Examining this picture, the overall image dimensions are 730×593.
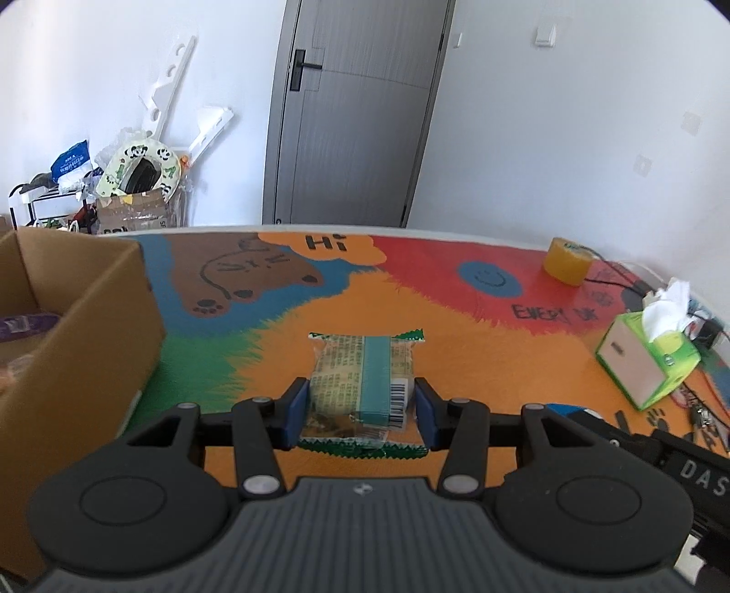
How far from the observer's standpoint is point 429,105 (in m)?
1.57

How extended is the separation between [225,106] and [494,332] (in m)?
1.61

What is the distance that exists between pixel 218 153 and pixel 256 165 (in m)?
0.21

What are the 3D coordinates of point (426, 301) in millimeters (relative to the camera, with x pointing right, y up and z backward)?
(66, 4, -342)

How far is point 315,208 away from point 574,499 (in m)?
1.86

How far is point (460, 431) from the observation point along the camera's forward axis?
8.4 centimetres

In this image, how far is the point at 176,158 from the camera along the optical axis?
1171 millimetres

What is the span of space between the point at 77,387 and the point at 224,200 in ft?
5.66

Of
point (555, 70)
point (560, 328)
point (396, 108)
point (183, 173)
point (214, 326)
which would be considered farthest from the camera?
point (396, 108)

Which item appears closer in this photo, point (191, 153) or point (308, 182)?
point (191, 153)

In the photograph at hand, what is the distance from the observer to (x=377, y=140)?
1642 millimetres

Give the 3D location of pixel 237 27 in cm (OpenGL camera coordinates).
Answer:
(-57.5, 129.4, -110.4)

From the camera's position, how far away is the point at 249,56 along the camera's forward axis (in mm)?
1213

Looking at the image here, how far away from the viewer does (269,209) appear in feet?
5.66

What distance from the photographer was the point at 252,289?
1.022ft

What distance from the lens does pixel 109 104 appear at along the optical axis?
1.11 metres

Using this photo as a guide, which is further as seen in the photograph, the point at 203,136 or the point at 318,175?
the point at 318,175
